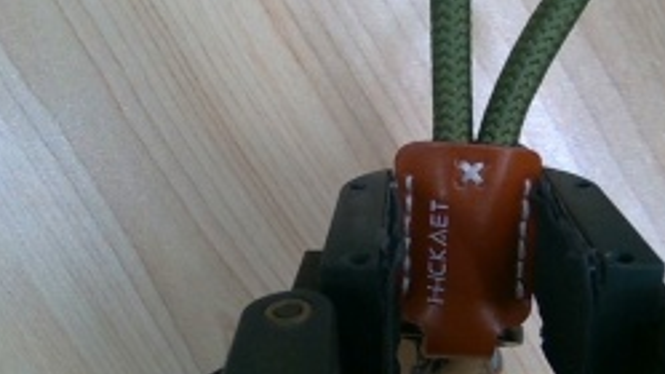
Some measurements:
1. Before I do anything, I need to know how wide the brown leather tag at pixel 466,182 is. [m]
0.019 m
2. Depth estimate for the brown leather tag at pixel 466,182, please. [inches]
3.3 in
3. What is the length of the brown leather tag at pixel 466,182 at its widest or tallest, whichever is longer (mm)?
31 mm
